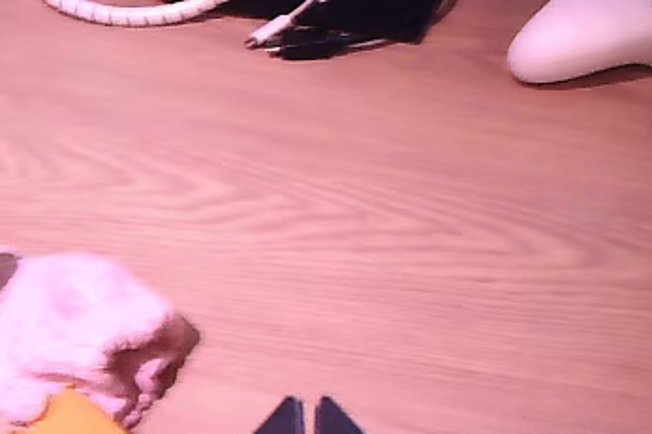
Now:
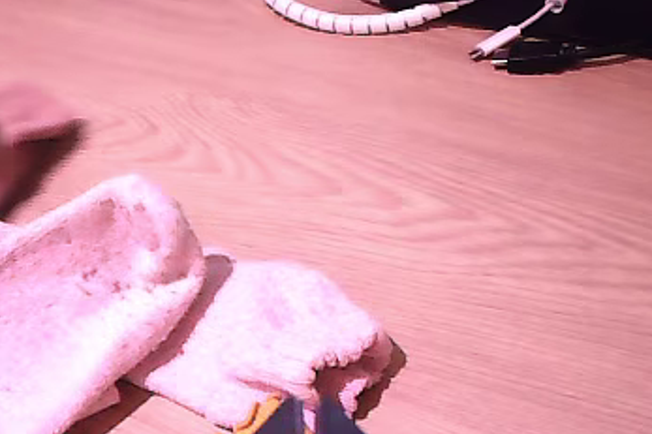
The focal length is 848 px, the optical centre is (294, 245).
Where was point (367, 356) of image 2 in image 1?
[160, 336]
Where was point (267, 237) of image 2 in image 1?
[55, 231]
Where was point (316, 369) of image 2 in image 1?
[108, 353]
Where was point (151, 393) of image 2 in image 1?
out of view
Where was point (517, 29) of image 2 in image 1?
[288, 18]
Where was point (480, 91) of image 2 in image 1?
[257, 77]
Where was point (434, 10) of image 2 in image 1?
[209, 1]
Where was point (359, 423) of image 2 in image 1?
[159, 402]
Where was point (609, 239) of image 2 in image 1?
[380, 207]
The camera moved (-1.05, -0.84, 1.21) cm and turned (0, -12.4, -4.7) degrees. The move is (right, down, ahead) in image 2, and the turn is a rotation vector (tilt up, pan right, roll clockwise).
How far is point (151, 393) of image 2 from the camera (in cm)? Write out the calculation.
Same point in image 1: out of view, so can't triangulate
Estimated depth ≈ 37.1 cm
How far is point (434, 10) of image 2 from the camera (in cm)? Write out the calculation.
Same point in image 1: (209, 1)
Lens distortion: small
Without the rotation = (209, 1) rotated by (0, 12.4, 4.7) degrees = (414, 1)
Parallax in x = 414 − 434 = -20 px
Pixels from centre = 414 − 294 = 120 px
Depth = (focal length × move right − pixels from centre × move ahead) ÷ parallax = (848 × (-1.05) − 120 × 1.21) ÷ (-20) = (-890.4 − 145.2) ÷ (-20) = -1035.6 ÷ (-20) = 51.8 cm
